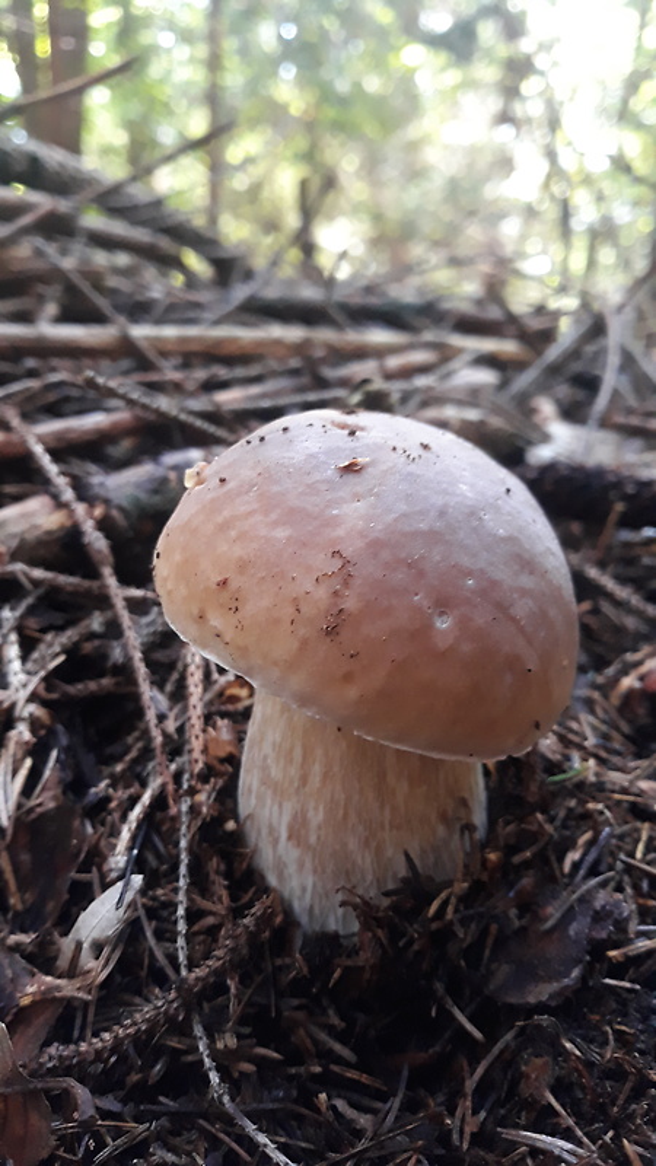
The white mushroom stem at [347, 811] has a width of 5.2 centimeters.
